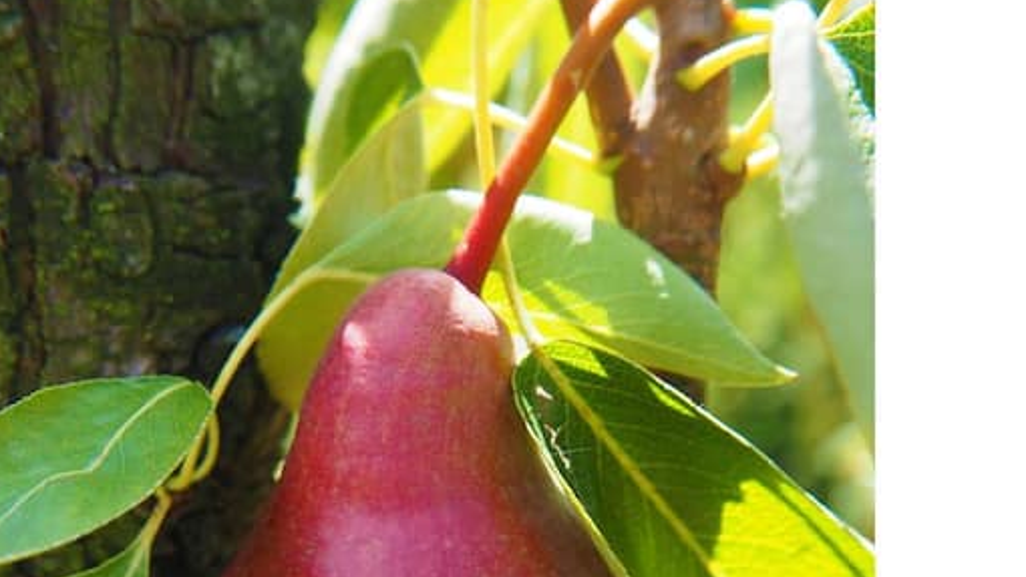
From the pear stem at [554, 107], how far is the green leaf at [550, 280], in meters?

0.024 m

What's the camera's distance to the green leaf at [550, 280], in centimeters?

33.1 cm

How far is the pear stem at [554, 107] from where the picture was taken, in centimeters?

32.2 cm

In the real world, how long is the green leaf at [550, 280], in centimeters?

6.8 cm

